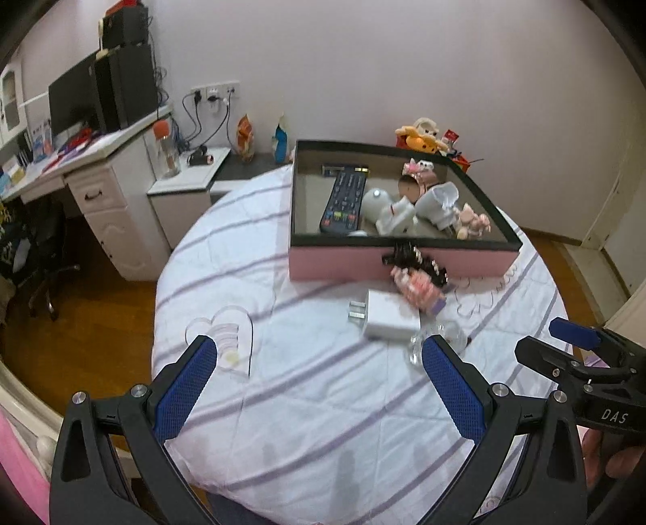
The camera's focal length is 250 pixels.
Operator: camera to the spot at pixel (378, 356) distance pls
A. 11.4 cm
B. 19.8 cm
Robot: B. 19.8 cm
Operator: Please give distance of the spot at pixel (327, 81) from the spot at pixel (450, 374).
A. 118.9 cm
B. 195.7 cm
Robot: A. 118.9 cm
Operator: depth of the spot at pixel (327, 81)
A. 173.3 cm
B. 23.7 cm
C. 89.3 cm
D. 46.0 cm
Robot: C. 89.3 cm
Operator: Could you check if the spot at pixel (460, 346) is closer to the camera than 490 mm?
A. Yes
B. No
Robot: A. Yes
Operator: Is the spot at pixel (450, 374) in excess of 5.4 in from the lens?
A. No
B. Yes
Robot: A. No
